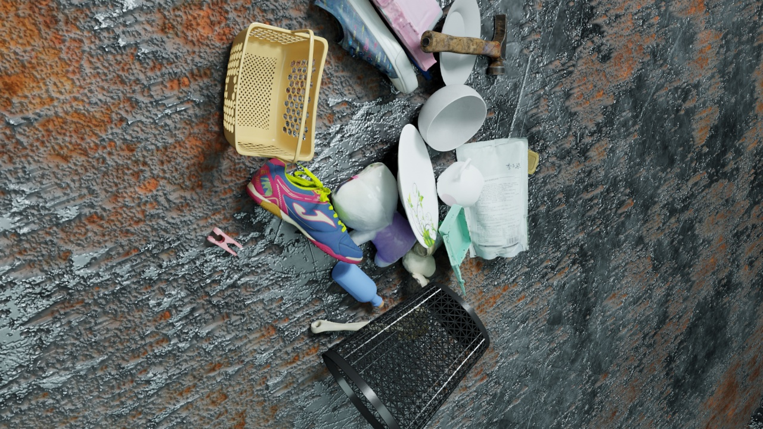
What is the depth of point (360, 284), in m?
1.024
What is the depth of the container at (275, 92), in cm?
79.7
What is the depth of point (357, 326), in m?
1.059
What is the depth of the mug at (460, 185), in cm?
108.9
